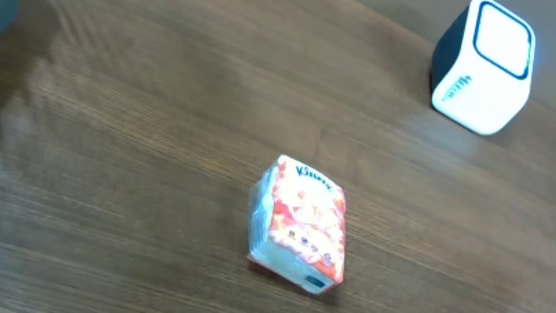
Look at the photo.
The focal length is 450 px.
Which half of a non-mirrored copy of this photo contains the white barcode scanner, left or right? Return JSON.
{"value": "right"}
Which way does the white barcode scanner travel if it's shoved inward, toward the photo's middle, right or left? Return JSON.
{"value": "left"}
